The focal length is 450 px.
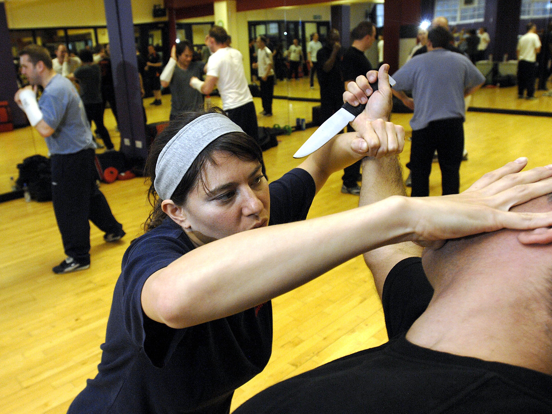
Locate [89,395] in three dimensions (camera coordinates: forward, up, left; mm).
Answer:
(1184, -495, 488)

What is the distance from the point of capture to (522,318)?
0.72 m

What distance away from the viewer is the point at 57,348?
2.63 meters

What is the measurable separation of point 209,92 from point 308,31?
3661mm

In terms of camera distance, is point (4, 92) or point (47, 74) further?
point (4, 92)

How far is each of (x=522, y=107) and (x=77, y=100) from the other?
871cm

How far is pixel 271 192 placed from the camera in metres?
1.44

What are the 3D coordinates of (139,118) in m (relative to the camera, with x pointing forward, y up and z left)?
(6.32, 1.24, 1.91)

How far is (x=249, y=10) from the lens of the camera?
777 cm

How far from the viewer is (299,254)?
66cm

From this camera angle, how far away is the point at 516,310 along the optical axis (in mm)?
721

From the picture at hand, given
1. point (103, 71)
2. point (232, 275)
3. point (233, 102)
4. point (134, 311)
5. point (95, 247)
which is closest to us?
point (232, 275)

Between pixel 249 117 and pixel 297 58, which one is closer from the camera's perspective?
pixel 249 117

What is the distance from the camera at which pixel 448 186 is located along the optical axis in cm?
392

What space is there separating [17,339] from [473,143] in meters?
6.53

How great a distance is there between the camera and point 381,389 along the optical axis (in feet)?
2.24

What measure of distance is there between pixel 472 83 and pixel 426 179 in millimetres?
898

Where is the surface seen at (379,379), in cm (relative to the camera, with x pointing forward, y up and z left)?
(70, -27, -16)

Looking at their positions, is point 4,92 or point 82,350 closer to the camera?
point 82,350

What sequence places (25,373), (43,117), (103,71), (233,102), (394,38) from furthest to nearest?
(394,38)
(103,71)
(233,102)
(43,117)
(25,373)

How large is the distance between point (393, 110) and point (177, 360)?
9585 mm

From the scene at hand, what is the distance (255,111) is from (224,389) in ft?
14.8

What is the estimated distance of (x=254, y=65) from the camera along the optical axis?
27.2 feet
